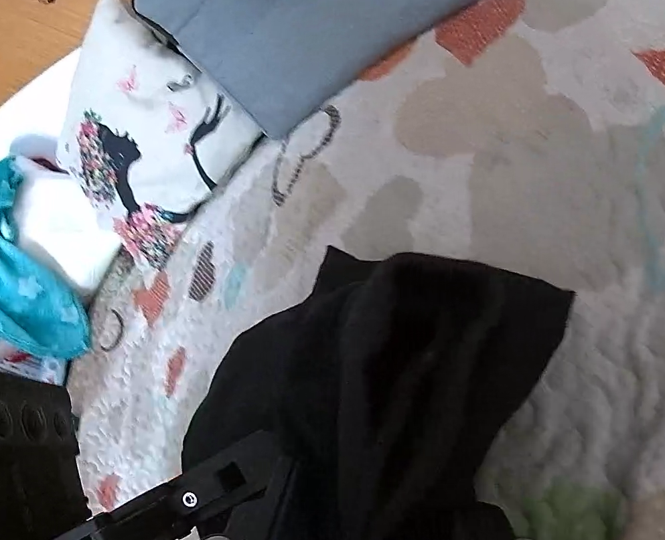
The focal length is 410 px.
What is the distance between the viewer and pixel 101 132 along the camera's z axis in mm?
508

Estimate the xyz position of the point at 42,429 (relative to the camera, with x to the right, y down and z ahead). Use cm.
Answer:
(-15.5, 7.2, 16.5)

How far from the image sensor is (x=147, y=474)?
422 mm

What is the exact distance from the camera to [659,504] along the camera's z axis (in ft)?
0.267

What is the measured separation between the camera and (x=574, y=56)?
19.2cm

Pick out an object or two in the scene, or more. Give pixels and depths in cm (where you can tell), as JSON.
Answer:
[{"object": "teal cloth", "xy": [9, 261]}, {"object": "pants", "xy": [424, 342]}, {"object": "printed pillow", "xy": [150, 134], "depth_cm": 48.7}]

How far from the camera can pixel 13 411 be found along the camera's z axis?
0.481 feet

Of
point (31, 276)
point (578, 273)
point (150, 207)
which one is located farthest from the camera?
point (31, 276)

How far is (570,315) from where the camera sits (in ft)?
0.472

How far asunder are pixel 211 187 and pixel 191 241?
85 mm

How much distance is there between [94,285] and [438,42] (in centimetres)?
80.6

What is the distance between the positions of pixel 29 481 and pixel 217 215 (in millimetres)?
422

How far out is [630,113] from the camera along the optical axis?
0.508 feet

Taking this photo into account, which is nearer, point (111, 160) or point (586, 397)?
point (586, 397)

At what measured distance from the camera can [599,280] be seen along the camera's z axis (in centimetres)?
14.1

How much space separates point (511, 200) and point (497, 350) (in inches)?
3.81

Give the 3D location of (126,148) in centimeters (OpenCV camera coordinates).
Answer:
(-28.1, -18.0, 50.4)

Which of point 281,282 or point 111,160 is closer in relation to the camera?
point 281,282
